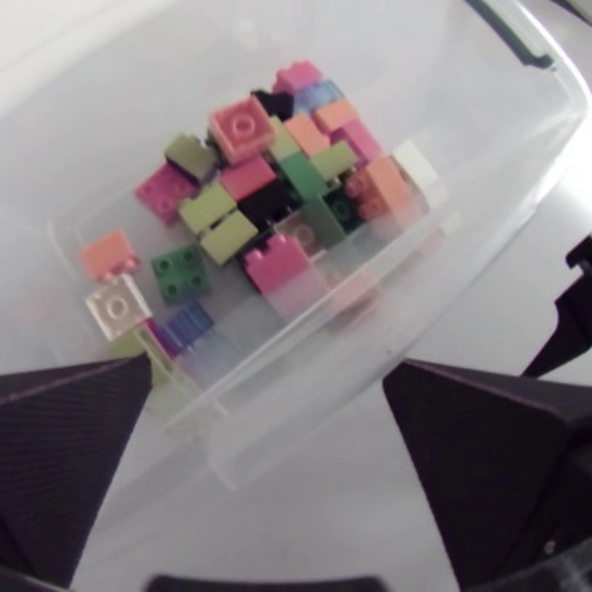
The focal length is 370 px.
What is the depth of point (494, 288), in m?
0.240
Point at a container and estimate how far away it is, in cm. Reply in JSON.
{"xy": [20, 117], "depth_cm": 37.8}
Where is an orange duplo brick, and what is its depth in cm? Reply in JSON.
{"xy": [337, 114], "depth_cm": 24.1}
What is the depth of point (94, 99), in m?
0.364
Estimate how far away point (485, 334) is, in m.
0.227
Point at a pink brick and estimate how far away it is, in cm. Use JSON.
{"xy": [245, 178], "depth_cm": 22.4}
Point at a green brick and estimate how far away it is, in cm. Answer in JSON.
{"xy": [235, 231], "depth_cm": 21.9}
